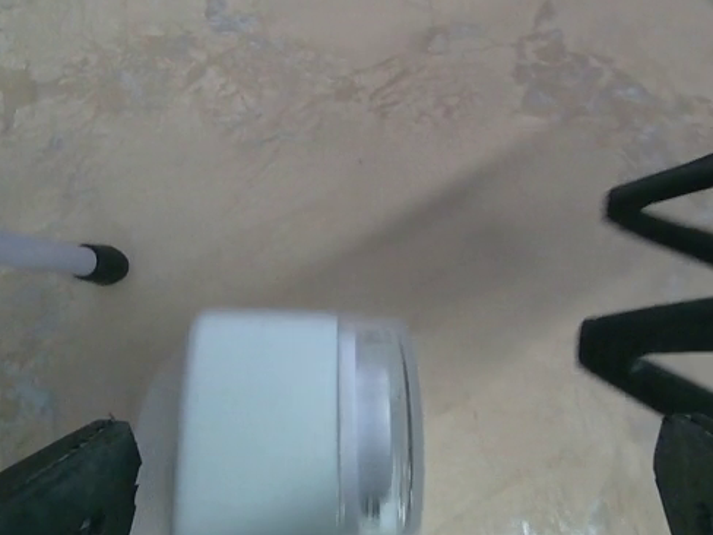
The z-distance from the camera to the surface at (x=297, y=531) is 8.8 centimeters.
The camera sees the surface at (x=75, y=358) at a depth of 27.9 centimeters.
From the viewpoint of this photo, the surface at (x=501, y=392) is 30.1 centimeters away.
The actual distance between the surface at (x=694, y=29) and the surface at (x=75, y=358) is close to 49.6 centimeters.
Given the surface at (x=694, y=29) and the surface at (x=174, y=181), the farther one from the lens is the surface at (x=694, y=29).
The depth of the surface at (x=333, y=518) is 8.9 centimeters.
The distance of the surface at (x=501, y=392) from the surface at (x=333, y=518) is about 22.8 centimeters.
